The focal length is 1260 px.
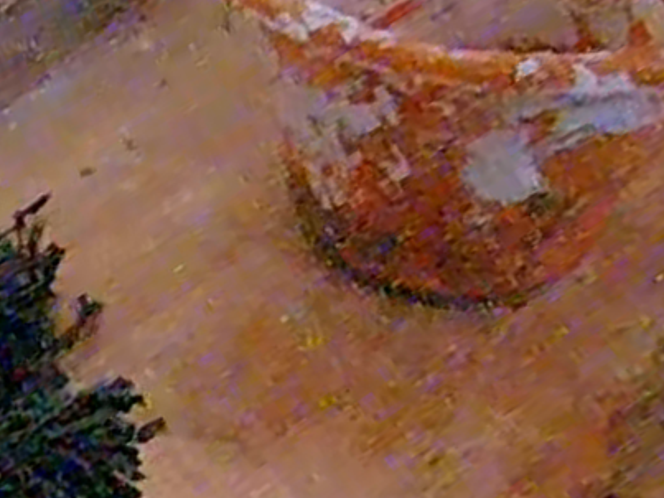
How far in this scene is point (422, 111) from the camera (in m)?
0.49

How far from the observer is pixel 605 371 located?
0.56 m

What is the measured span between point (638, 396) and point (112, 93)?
0.32 meters

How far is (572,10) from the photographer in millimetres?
649

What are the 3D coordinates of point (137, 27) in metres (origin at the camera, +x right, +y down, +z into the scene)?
(-0.111, -0.127, 0.714)

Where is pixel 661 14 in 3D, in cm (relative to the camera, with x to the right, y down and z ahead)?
(15.3, -11.0, 61.1)

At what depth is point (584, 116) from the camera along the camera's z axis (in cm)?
49.7

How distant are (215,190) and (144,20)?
13.2 centimetres

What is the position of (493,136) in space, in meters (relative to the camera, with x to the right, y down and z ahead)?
(0.062, -0.044, 0.502)

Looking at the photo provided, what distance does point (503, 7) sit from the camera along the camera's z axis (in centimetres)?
67.1

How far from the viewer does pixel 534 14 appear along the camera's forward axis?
66.5cm

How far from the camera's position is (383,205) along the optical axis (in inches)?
21.94

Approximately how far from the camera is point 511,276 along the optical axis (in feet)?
1.83

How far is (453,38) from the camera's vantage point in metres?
0.69
